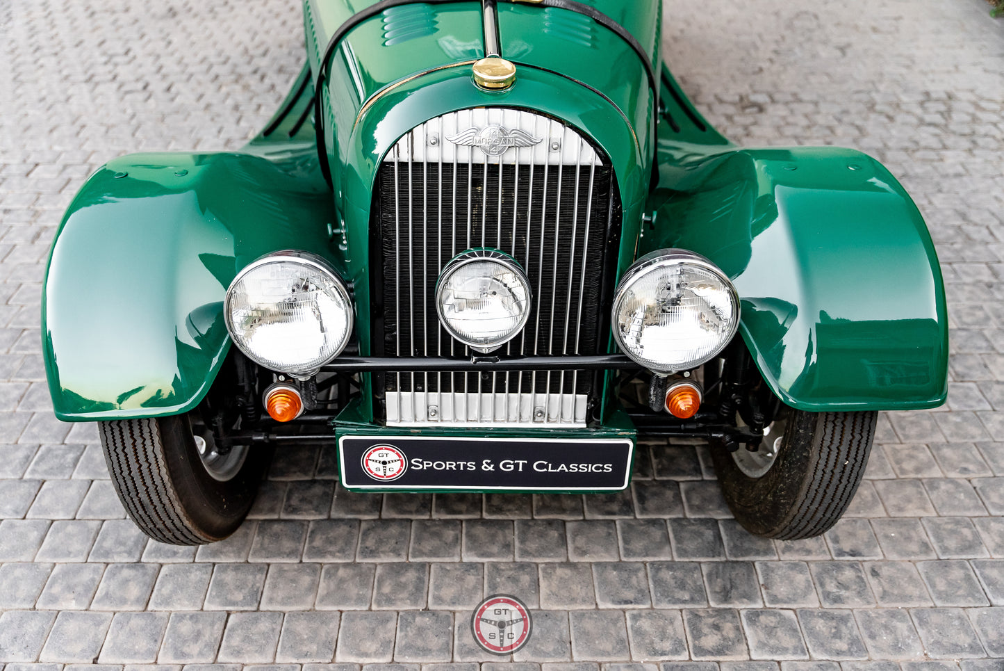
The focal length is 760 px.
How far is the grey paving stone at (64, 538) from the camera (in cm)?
271.7
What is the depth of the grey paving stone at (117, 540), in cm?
271.5
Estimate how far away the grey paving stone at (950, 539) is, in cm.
277.3
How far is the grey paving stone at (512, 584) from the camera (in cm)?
259.2
